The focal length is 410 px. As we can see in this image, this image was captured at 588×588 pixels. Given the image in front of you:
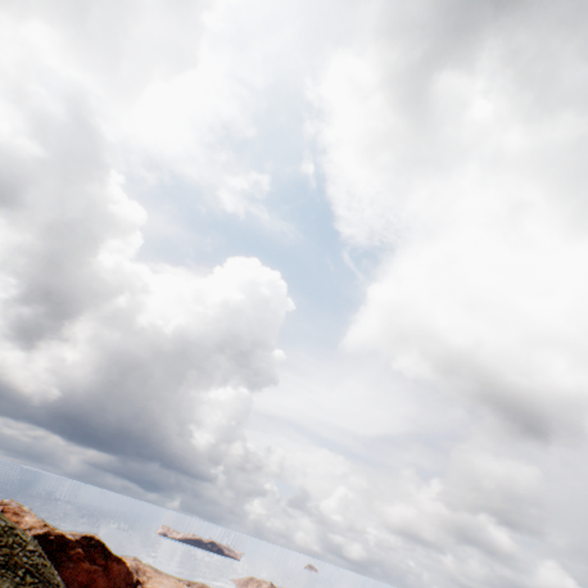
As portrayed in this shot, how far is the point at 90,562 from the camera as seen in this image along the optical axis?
4976 cm

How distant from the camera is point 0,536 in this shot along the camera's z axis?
117ft

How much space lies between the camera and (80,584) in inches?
1853

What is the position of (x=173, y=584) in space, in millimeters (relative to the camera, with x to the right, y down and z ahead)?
(-22300, 54676, 72710)

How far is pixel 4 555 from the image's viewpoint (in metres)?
34.1

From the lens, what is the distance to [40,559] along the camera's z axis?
3724 cm

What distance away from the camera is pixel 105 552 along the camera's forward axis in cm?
5175

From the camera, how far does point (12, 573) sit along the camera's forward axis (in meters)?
33.0

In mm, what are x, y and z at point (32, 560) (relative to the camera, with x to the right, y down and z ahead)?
(-23938, 24714, 36217)

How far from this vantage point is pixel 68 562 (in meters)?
46.8

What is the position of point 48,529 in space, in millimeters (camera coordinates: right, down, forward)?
(-29452, 28632, 47626)

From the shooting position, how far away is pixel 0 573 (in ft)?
105
